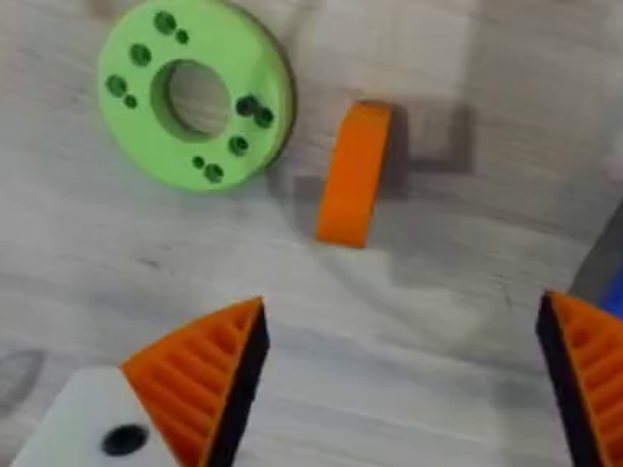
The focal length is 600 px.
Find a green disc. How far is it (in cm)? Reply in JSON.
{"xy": [173, 31], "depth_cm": 26.7}
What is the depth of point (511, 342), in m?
0.349
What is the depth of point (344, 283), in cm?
33.7
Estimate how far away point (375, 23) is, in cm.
27.9
